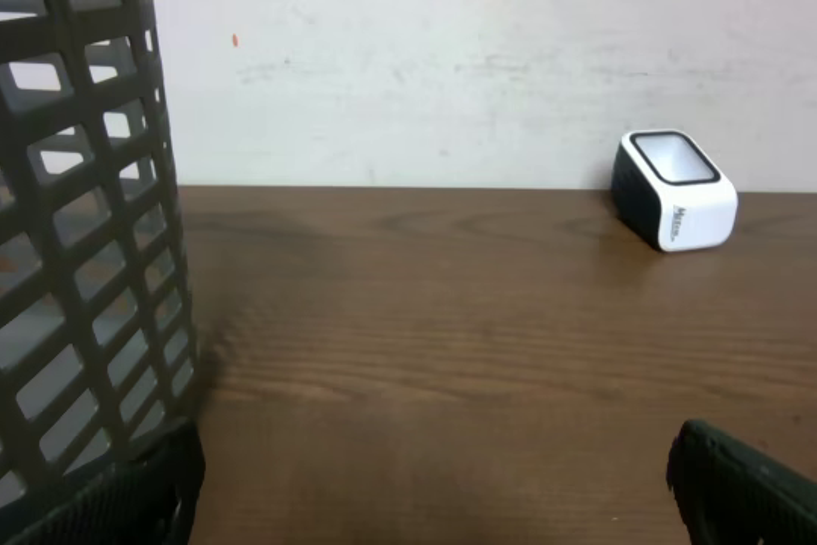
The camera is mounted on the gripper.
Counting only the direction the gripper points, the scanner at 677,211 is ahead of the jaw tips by 0.363 m.
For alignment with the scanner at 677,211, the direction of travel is right.
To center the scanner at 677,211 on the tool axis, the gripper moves 0.226 m to the right and 0.076 m down.
